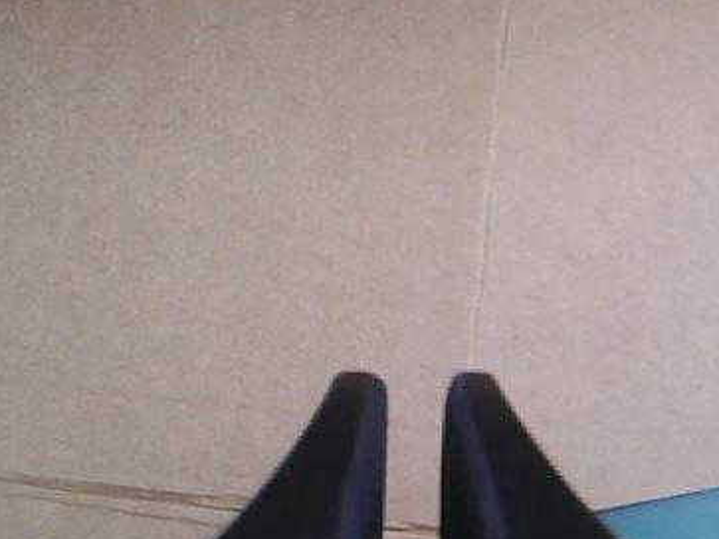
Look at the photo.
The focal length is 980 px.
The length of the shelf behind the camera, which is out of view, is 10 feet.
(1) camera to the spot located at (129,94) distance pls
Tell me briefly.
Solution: Approximately 24.8 cm.
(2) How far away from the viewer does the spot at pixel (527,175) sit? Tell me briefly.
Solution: Depth: 22.7 cm.
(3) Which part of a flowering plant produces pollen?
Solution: The anther of the stamen
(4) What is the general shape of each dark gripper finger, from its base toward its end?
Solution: Tapered, with a blunt tip
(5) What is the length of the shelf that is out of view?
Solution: The shelf is 10 feet long.
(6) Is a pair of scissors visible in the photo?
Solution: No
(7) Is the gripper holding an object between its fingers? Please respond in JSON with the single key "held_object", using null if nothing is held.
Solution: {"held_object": null}
